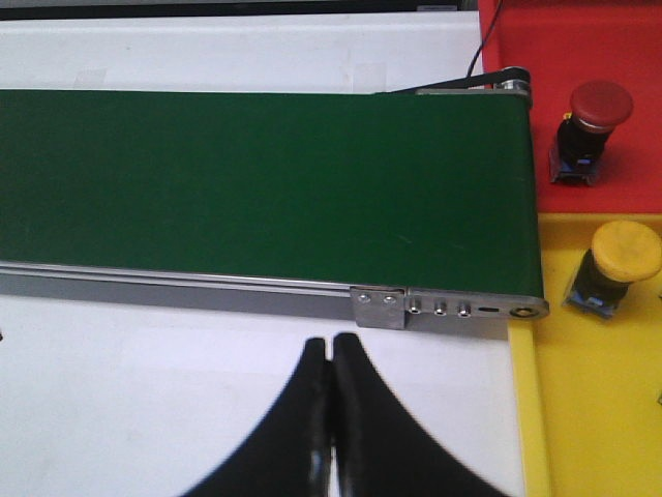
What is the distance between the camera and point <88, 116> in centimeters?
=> 39.7
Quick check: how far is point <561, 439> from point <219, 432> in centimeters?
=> 22.0
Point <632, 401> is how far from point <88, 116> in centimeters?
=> 43.1
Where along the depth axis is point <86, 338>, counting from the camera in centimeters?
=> 39.1
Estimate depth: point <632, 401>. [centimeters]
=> 32.4
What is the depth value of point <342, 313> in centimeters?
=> 37.4
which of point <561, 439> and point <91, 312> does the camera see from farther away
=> point <91, 312>
